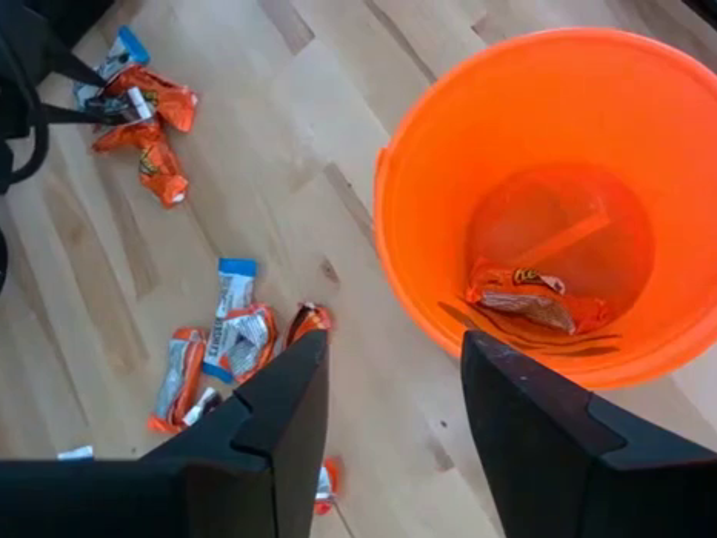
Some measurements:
Q1. Suppose the orange-wrapped candy at pixel column 511, row 291 gets carried past the orange wrapper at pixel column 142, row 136 to its far side. Would it go left or right across the image?
[A] left
[B] right
A1. [A] left

Q2. Does reaching the orange wrapper with the camera take a longer move than reaching the orange-wrapped candy at pixel column 511, row 291?
[A] no
[B] yes
A2. [B] yes

Q3. If the wrist turned the camera toward the orange wrapper, would it be turning right or left?
[A] left
[B] right
A3. [A] left

Q4. If detections are sorted by top-left-origin y in descending order, which comes first, the orange wrapper or the orange-wrapped candy at pixel column 511, row 291?
[A] the orange wrapper
[B] the orange-wrapped candy
A4. [B] the orange-wrapped candy

Q5. Sliding the camera sideways to get the orange-wrapped candy at pixel column 511, row 291 out of the shot quickest, which way should it move, right or left?
[A] right
[B] left
A5. [B] left

